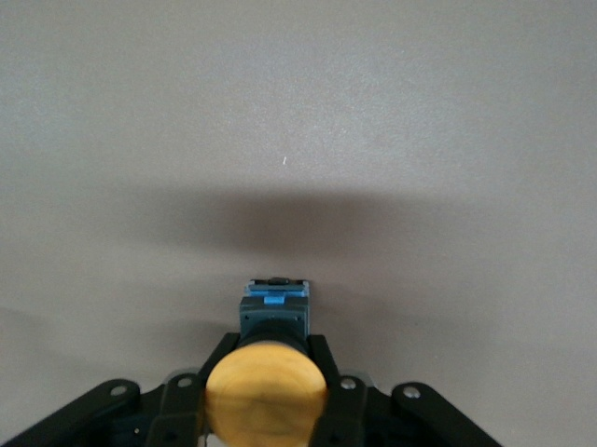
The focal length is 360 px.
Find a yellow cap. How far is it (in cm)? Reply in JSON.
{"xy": [266, 391], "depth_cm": 10.6}
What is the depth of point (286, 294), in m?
0.159
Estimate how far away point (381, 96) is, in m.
0.166
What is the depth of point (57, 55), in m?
0.171
